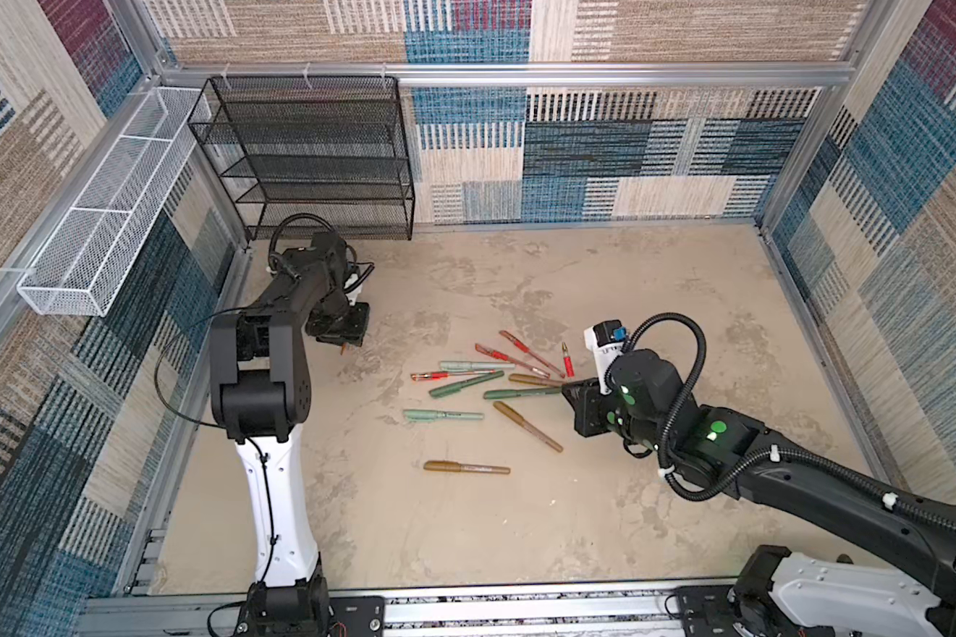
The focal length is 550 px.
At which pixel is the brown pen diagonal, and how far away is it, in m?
(522, 421), 0.928 m
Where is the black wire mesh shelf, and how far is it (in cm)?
(298, 156), 111.1 cm
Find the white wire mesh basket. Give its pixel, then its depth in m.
(82, 263), 0.720 m
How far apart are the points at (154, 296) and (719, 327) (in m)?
1.031
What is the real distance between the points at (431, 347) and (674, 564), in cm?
53.0
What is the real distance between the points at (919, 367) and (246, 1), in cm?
119.1
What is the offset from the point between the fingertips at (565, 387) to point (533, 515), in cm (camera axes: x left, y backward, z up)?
4.4, -3.3, -20.3
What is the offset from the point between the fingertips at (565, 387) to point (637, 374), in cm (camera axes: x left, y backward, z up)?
-4.9, 20.8, 5.5
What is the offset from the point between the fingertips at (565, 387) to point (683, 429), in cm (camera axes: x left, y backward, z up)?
-10.2, 20.0, -0.8
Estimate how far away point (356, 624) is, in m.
0.749
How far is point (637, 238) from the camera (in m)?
1.204
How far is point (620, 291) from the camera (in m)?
1.119
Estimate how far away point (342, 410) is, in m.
0.965
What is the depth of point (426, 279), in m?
1.135
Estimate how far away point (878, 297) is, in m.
0.925
